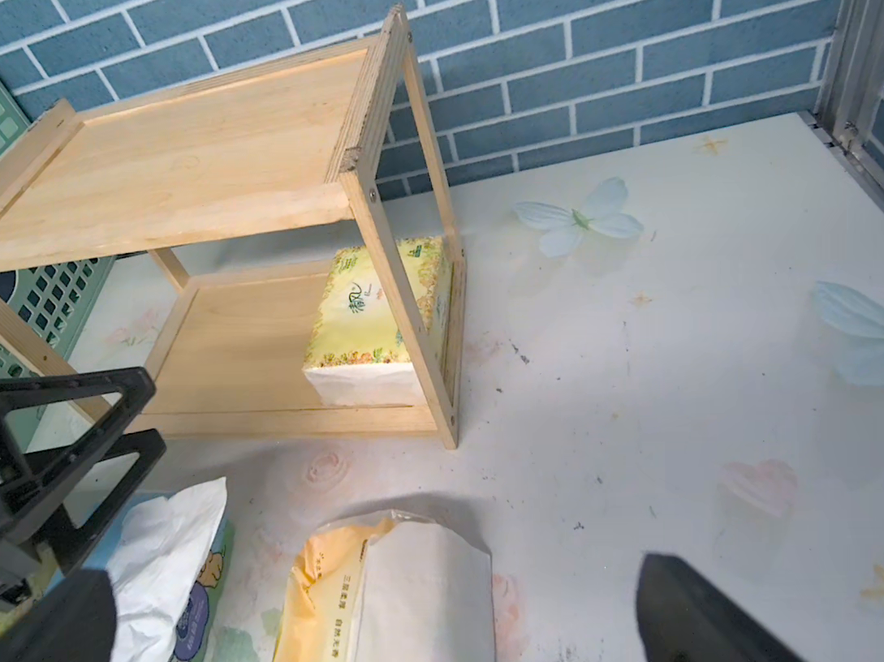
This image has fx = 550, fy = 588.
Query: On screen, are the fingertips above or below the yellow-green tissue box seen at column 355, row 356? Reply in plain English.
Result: In the frame, the fingertips are below the yellow-green tissue box seen at column 355, row 356.
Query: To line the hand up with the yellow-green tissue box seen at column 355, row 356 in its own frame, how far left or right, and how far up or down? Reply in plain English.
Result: In the gripper frame, pointing the fingers straight at the yellow-green tissue box seen at column 355, row 356 calls for a shift of 0.7 centimeters to the left and 13.7 centimeters down.
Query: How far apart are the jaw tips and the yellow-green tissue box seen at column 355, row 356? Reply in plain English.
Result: The yellow-green tissue box seen at column 355, row 356 lies roughly 29.3 centimeters from the fingertips.
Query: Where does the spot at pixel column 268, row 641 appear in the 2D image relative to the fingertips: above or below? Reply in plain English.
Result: The spot at pixel column 268, row 641 appears below the fingertips in the 2D image.
